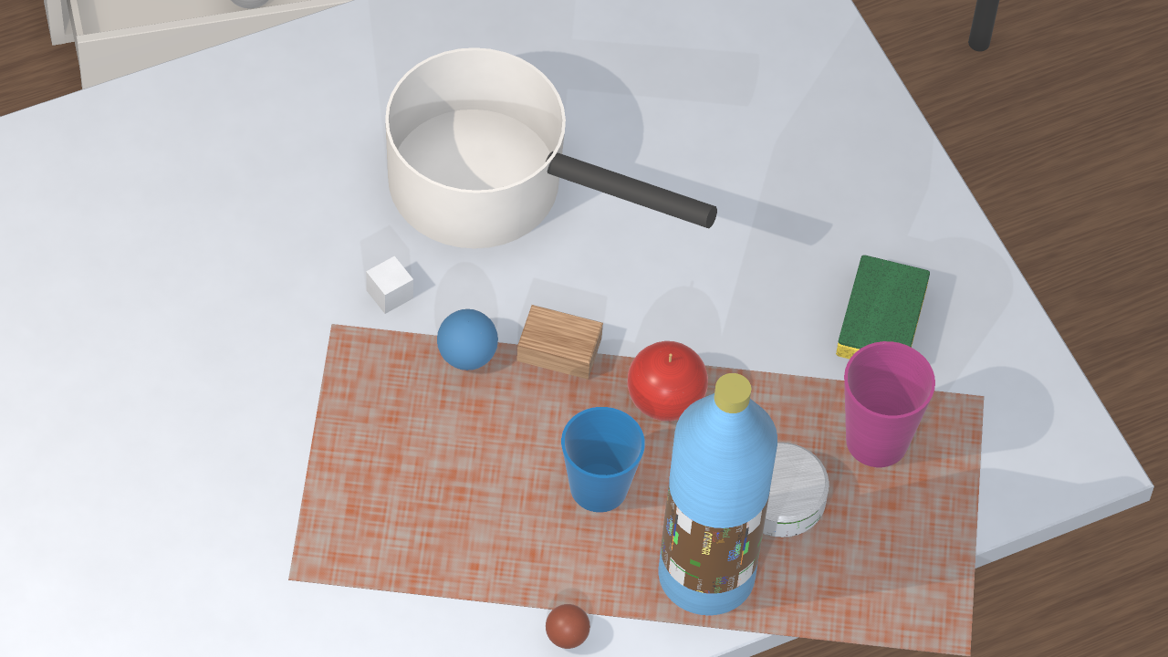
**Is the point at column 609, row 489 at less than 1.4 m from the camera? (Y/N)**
N

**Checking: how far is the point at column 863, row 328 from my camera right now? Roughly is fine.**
3.5 m

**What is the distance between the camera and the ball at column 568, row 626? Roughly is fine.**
3.3 m

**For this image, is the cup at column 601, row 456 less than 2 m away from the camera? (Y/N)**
N

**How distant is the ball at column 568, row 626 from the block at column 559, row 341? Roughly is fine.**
0.3 m

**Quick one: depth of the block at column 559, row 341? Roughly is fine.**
3.5 m

